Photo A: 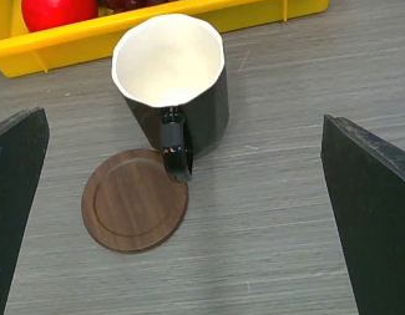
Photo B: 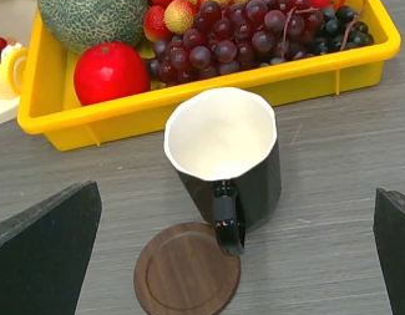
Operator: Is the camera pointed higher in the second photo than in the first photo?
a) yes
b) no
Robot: a)
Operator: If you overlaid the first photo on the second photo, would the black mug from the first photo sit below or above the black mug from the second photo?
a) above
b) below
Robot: a)
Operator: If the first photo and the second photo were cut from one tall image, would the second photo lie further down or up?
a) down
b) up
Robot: b)
